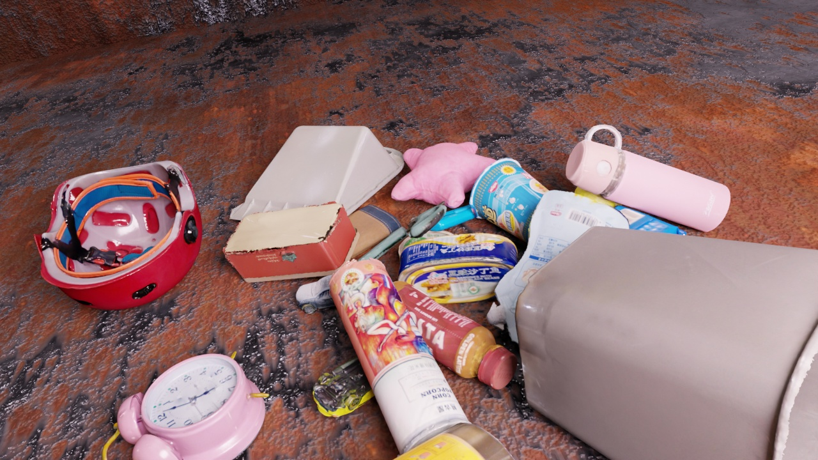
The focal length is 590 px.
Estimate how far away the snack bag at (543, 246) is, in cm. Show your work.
Edge pixels: (605, 200), (488, 319)
Physical size ≈ 18.7 cm
Apparent size = √((605 - 488)² + (319 - 200)²) = 167 px
Depth = focal length × physical size / apparent size = 590 × 18.7 / 167 = 66.1 cm
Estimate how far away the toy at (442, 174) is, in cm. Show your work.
Edge pixels: (404, 160), (495, 160)
Physical size ≈ 14.3 cm
Apparent size = 495 - 404 = 91 px
Depth = focal length × physical size / apparent size = 590 × 14.3 / 91 = 92.7 cm
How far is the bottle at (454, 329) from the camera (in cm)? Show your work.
Edge pixels: (396, 288), (516, 361)
Physical size ≈ 15.4 cm
Apparent size = √((516 - 396)² + (361 - 288)²) = 140 px
Depth = focal length × physical size / apparent size = 590 × 15.4 / 140 = 64.9 cm
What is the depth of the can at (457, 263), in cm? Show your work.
Edge pixels: (399, 256), (517, 261)
Physical size ≈ 14.4 cm
Apparent size = √((517 - 399)² + (261 - 256)²) = 118 px
Depth = focal length × physical size / apparent size = 590 × 14.4 / 118 = 72.0 cm
